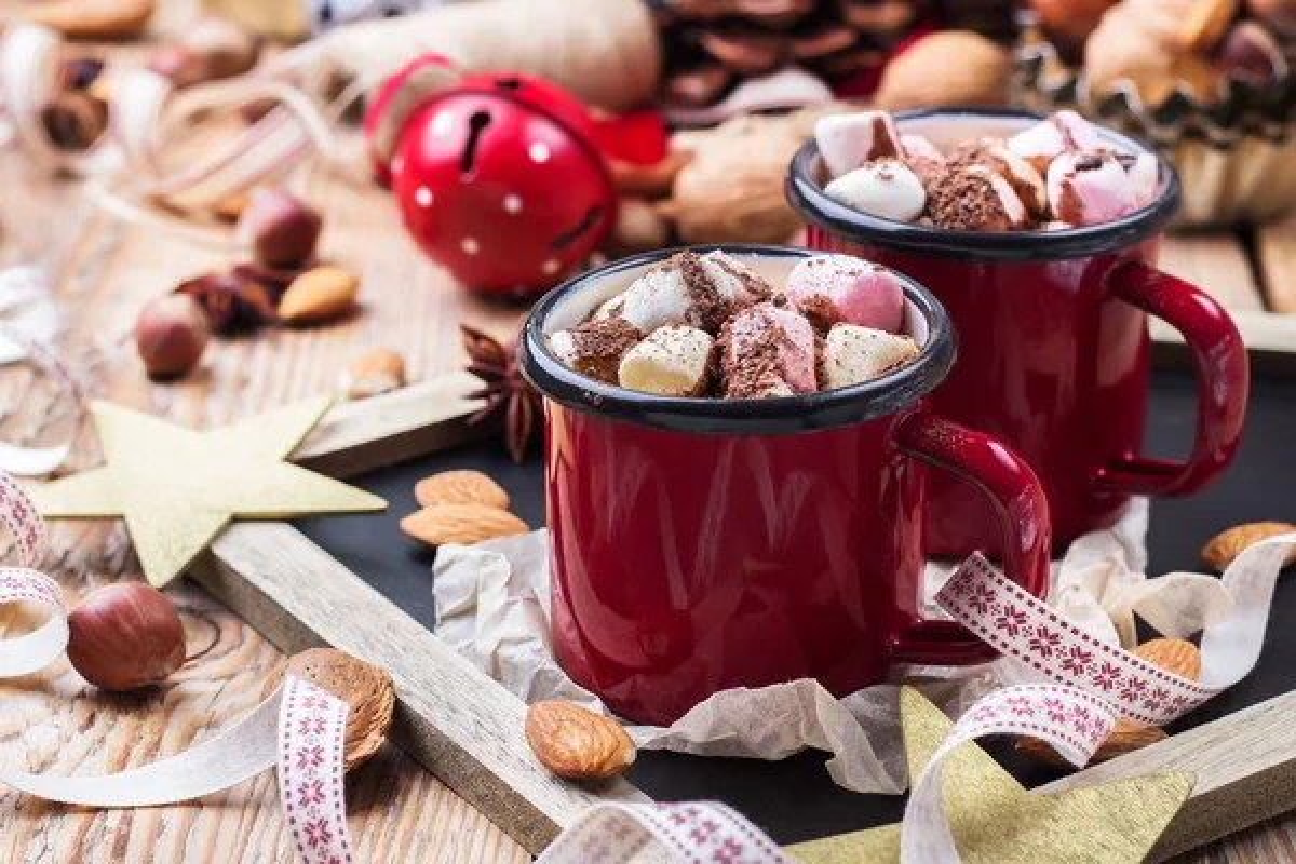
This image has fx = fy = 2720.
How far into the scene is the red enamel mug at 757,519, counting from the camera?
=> 49.2 cm.
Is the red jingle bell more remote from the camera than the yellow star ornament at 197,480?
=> Yep.
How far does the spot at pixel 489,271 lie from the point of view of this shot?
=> 73.1 cm.
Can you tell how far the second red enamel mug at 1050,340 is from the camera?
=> 55.5 cm.
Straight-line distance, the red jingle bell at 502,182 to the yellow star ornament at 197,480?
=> 15.2 cm.
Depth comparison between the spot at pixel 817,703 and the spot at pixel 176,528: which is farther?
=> The spot at pixel 176,528.
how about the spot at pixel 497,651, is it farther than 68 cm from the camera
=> Nope.
